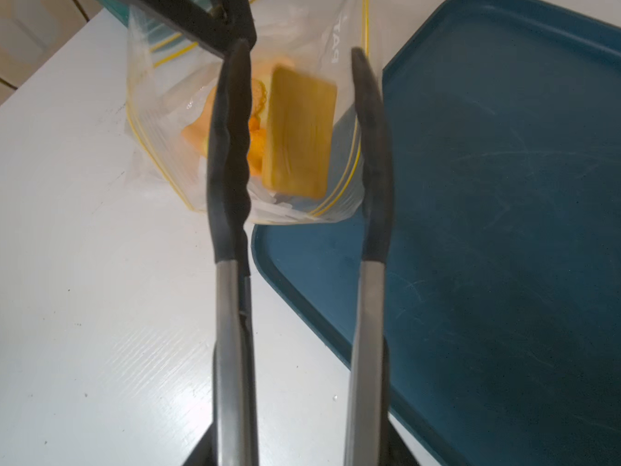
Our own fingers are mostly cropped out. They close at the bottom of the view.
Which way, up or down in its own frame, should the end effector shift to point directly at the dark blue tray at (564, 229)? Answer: up
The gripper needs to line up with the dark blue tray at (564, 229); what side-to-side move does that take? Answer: right 15.8 cm
